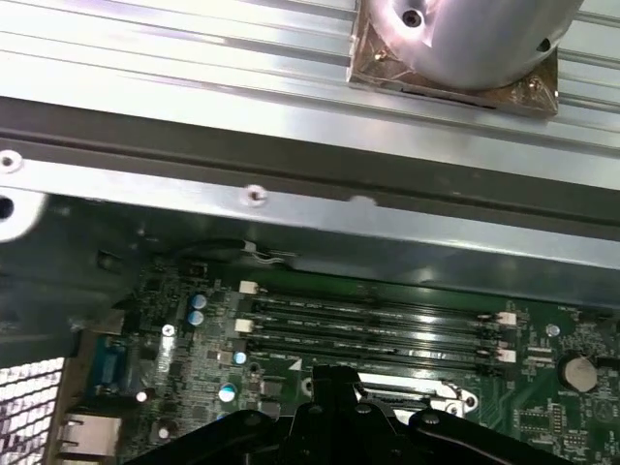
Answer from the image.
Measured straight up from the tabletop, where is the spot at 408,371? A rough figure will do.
approx. 2 cm
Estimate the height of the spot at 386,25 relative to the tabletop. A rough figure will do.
approx. 2 cm
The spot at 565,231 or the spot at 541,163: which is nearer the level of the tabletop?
the spot at 541,163
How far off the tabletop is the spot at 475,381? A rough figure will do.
approx. 2 cm
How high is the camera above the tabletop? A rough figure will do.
approx. 24 cm
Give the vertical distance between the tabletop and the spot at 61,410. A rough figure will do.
approx. 5 cm
